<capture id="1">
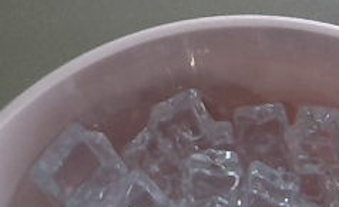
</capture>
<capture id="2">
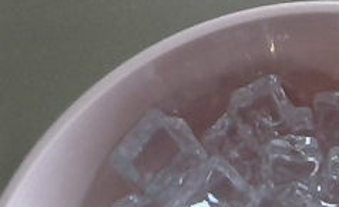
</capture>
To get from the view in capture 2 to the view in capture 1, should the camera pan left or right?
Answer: right
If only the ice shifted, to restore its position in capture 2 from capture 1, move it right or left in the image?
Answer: right
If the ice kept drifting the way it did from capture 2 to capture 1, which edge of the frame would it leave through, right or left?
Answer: left
